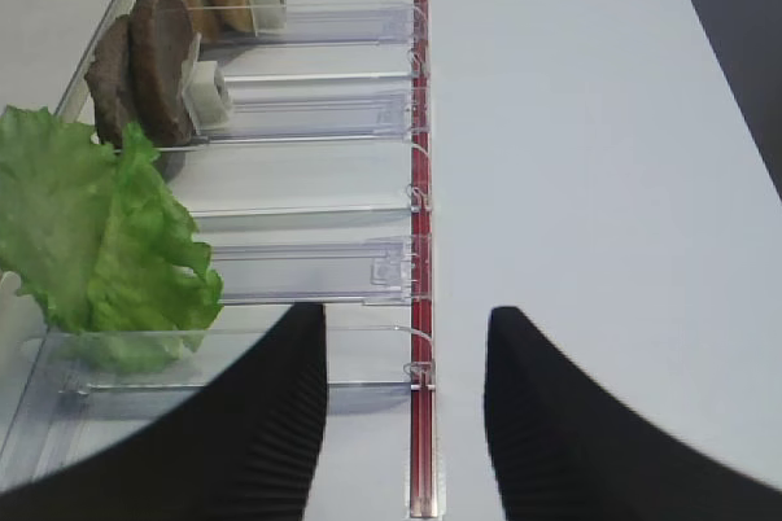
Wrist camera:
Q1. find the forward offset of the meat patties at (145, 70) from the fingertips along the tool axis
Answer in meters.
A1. The meat patties at (145, 70): 0.226 meters.

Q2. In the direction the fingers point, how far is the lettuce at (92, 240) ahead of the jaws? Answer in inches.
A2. That'd be 7.0 inches.

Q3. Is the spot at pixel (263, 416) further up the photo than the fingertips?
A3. No.

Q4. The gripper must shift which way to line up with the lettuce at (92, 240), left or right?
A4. Confirmed: left.

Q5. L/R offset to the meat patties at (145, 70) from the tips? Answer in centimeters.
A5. 13.6 centimeters left or so.

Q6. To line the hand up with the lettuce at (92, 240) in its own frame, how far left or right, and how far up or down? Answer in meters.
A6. Shift 0.154 meters left and 0.060 meters down.

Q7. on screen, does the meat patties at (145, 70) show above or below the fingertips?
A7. In the image, the meat patties at (145, 70) is above the fingertips.

